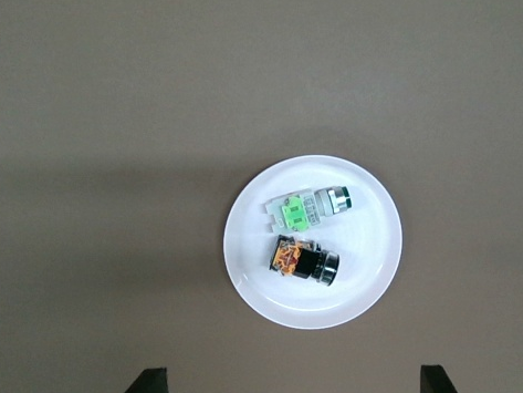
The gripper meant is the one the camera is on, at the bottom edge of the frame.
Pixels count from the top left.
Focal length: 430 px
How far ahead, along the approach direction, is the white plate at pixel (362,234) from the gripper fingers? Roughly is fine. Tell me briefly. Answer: Around 294 millimetres forward.
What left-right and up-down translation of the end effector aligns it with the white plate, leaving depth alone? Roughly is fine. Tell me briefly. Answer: You'd go 56 millimetres to the right and 9 millimetres up.
